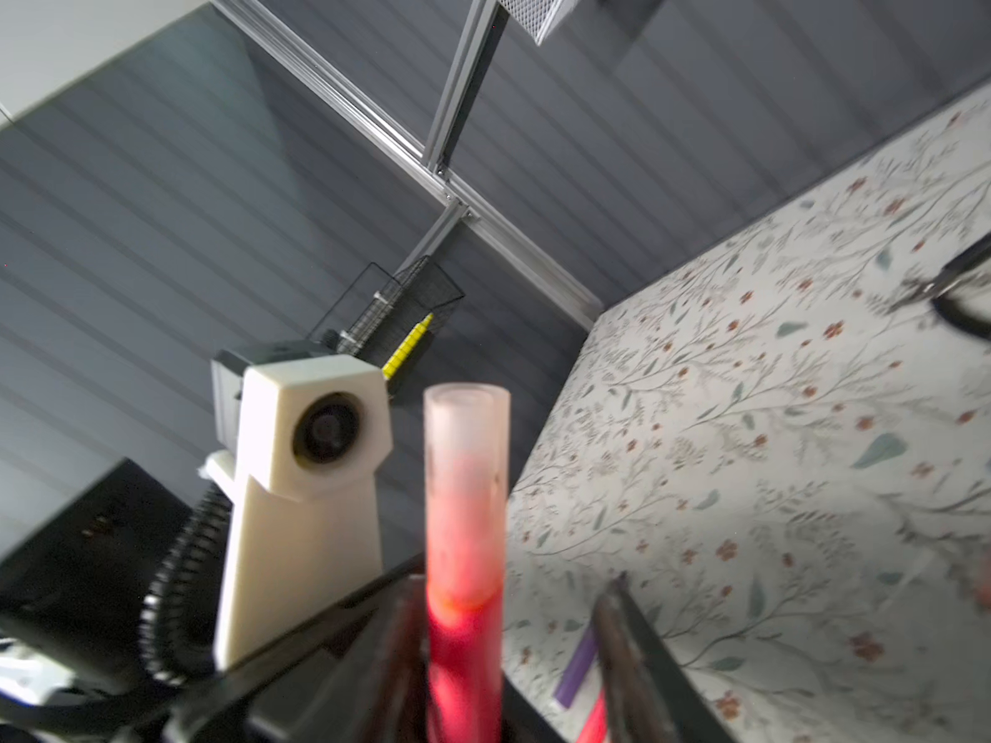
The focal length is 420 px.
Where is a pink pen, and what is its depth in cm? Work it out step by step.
Pixel: (481, 433)
Edges: (426, 566), (503, 566)
Span in the image = 503 − 426 = 77 px
Real span ≈ 1.4 cm
Depth = focal length × real span ÷ span in the image = 420 × 1.4 ÷ 77 = 7.6 cm
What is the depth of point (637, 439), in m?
0.515
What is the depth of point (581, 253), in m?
0.864
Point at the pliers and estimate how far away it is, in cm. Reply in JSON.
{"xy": [930, 290], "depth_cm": 30.0}
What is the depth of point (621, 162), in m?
0.664
